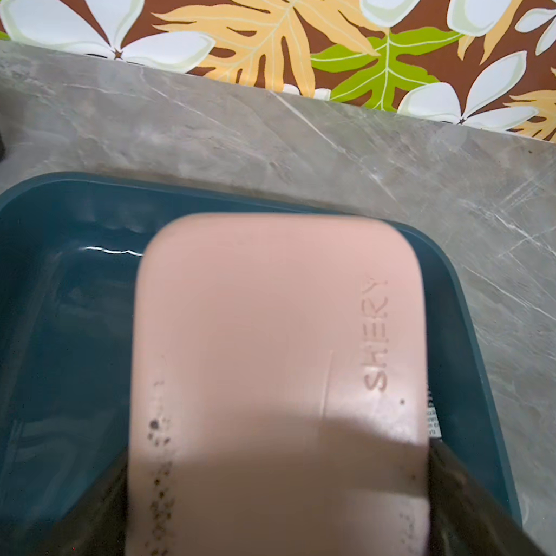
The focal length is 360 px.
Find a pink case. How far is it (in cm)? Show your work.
Pixel: (276, 466)
Edge pixels: (131, 398), (426, 398)
Apparent span = 426 - 131 = 295 px
Actual span ≈ 6.2 cm
Distance from the camera = focal length * actual span / apparent span = 360 * 6.2 / 295 = 7.6 cm
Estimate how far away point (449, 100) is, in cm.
54.4
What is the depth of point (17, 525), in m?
0.217
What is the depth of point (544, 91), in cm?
54.5
